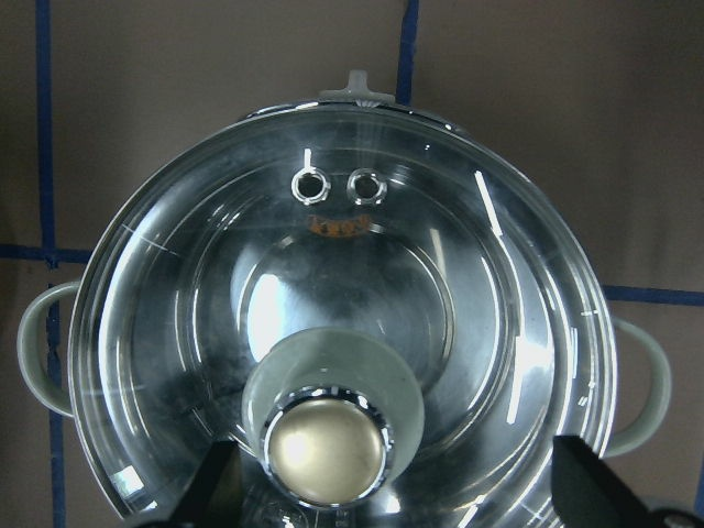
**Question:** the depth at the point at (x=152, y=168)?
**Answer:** That's 34.7cm.

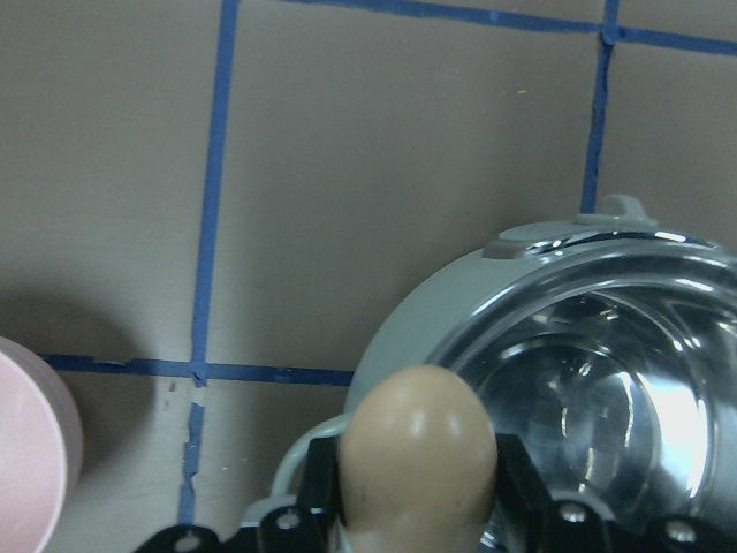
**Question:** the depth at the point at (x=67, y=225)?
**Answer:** That's 32.4cm.

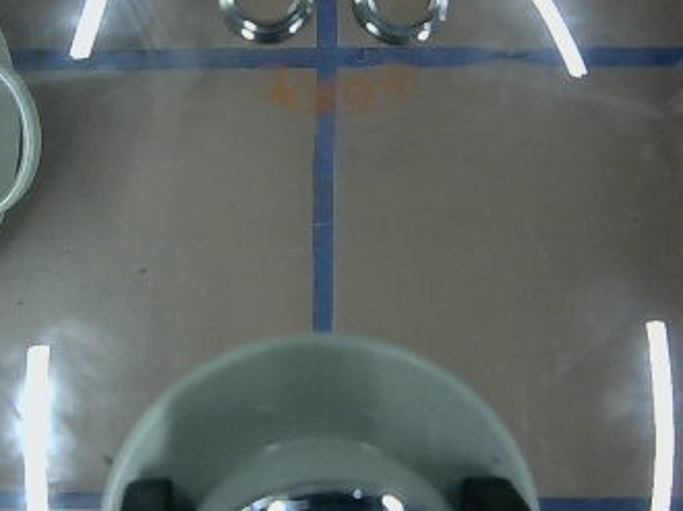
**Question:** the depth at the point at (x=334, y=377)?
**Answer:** That's 15.7cm.

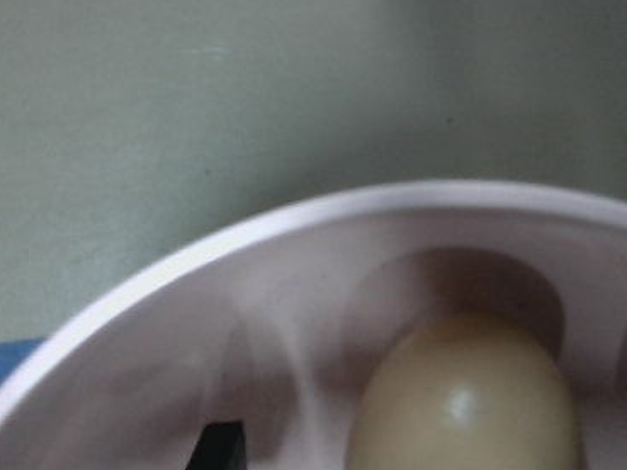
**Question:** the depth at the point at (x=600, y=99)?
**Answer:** That's 16.2cm.

